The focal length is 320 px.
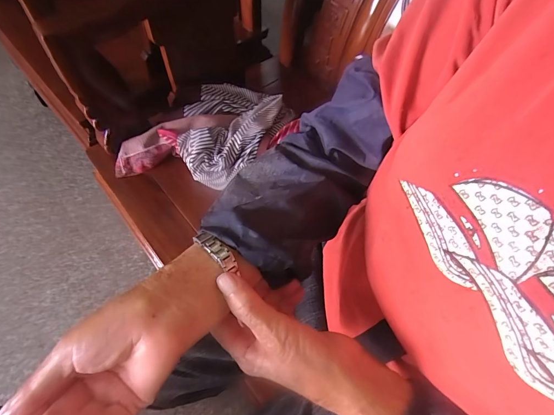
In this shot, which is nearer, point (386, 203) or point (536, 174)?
point (536, 174)

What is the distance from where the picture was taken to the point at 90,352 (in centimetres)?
20.2

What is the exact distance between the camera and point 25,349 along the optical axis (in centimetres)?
81.9

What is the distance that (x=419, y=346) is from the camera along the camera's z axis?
0.778 feet

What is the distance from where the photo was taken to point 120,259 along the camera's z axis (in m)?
0.950

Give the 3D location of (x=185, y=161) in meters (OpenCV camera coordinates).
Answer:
(-0.182, -0.092, 0.621)

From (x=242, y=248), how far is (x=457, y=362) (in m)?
0.155

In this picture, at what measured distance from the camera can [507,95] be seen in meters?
0.167

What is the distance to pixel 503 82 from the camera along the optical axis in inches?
6.67

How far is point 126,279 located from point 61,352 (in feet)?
2.566

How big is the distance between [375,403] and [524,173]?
0.545ft

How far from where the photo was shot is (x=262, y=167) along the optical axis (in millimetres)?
295

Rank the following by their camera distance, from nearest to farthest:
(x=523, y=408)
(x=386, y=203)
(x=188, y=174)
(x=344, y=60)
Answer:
(x=523, y=408) → (x=386, y=203) → (x=188, y=174) → (x=344, y=60)

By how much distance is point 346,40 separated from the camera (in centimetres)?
68.9

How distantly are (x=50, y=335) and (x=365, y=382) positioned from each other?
3.050ft

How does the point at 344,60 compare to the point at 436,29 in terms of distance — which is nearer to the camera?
the point at 436,29

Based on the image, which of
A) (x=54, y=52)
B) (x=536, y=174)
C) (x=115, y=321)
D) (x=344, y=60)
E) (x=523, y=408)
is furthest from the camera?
(x=344, y=60)

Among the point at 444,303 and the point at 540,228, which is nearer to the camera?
the point at 540,228

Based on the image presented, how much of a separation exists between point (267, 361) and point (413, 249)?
12.9cm

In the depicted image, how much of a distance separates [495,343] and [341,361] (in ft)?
0.301

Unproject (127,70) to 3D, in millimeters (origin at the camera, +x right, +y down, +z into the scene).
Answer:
(-374, -342, 772)

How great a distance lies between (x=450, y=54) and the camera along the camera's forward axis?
0.668 feet

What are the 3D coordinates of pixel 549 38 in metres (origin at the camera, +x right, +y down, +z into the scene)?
(0.125, -0.079, 0.157)
